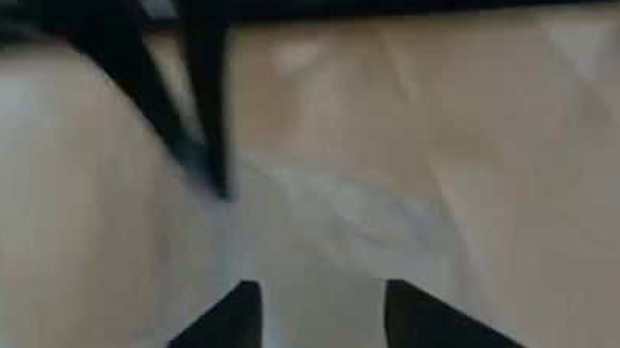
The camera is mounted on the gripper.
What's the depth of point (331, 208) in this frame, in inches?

Its depth is about 11.4 inches.

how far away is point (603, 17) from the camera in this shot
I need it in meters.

0.437 meters.

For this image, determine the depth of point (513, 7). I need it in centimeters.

It's about 45.3 centimeters away.

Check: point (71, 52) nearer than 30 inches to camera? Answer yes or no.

Yes

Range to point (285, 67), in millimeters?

The camera is 397 millimeters from point (285, 67).

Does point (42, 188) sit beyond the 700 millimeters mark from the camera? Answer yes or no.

No

